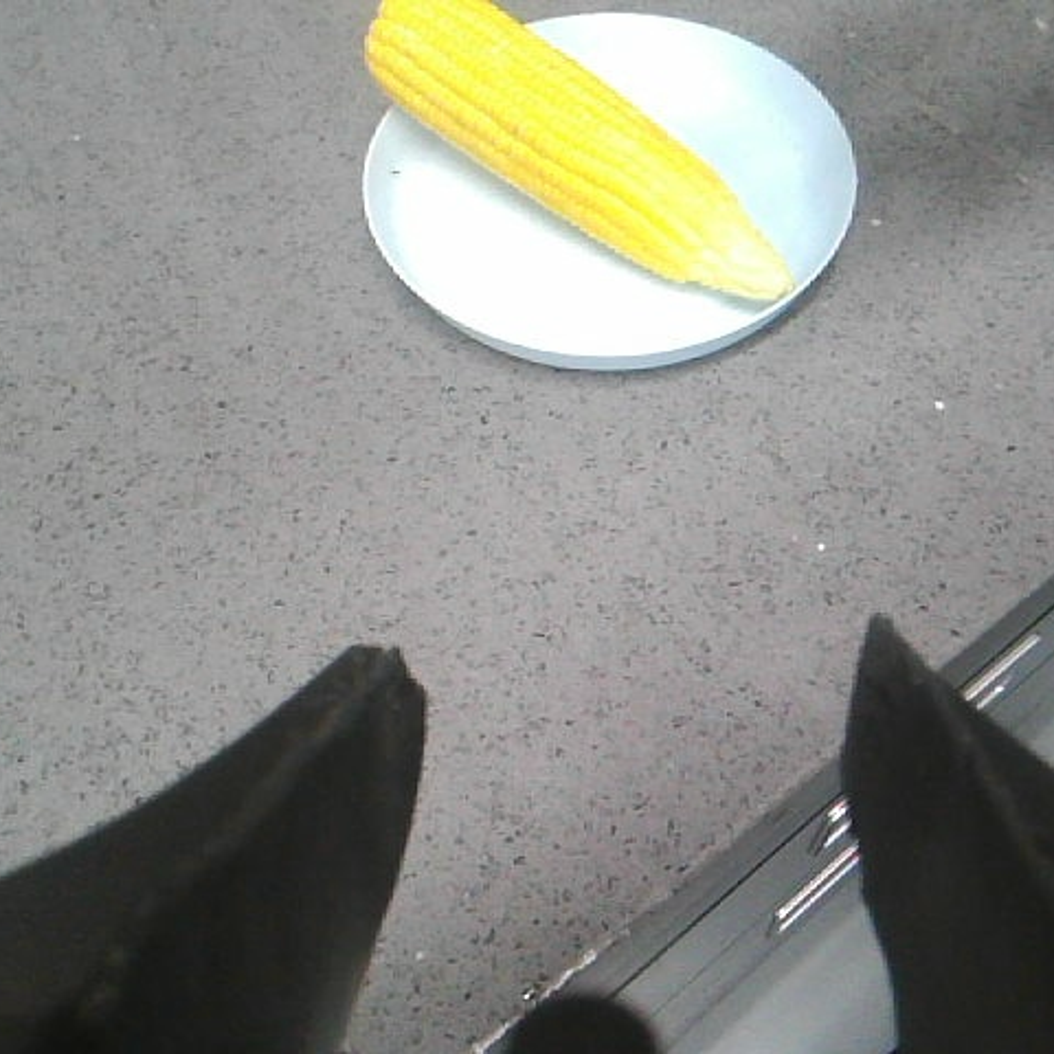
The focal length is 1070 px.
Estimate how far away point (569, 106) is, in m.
0.37
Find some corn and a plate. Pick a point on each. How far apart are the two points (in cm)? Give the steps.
Corn: at (460, 64), depth ~ 38.0 cm
Plate: at (492, 262), depth ~ 39.7 cm
Difference across the image ~ 6.6 cm
Depth difference = 39.7 - 38.0 = 1.7 cm
Straight-line distance = sqrt(difference across the image**2 + depth difference**2) = sqrt(6.6**2 + 1.7**2) = 6.8 cm
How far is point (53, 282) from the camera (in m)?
0.40
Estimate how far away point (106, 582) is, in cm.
33.2
